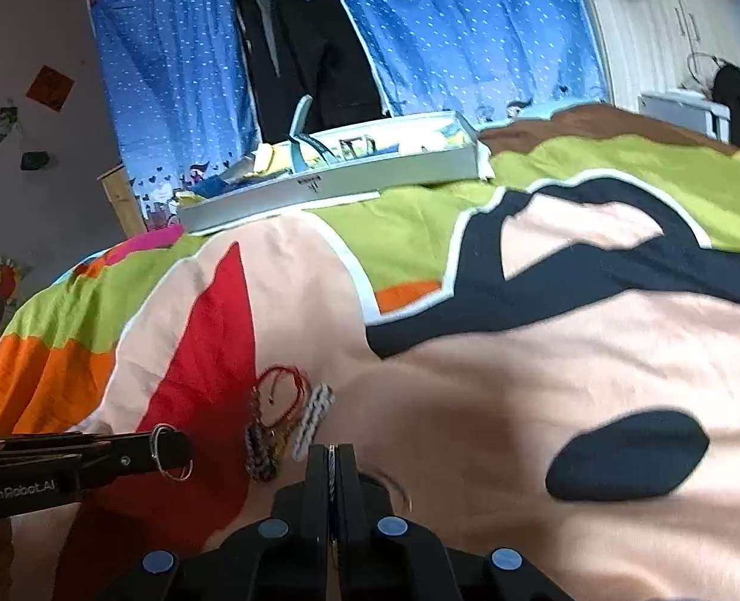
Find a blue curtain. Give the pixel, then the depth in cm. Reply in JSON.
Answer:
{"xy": [167, 64], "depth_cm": 93.4}

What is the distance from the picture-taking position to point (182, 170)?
3.816 ft

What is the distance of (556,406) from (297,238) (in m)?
0.27

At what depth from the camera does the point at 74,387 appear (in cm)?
28.4

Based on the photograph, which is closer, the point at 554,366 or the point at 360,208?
the point at 554,366

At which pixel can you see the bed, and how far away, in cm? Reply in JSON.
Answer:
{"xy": [399, 228], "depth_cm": 31.4}

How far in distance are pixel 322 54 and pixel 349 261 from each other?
94.0 centimetres

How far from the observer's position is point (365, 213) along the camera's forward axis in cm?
34.3

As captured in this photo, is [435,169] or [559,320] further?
[435,169]

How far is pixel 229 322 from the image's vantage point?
0.31 meters

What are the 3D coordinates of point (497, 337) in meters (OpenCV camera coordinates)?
(0.081, 0.021, 0.223)

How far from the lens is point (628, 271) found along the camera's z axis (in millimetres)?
216

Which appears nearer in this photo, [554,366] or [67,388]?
[554,366]

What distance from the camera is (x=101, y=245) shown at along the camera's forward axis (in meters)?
2.01

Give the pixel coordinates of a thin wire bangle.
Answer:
(331, 474)

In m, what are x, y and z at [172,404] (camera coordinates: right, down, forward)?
(-0.159, 0.080, 0.258)

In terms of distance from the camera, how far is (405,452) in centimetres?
18.9

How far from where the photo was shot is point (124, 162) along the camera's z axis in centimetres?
112.5

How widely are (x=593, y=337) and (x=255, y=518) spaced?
225mm

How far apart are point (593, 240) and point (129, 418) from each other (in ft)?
1.31
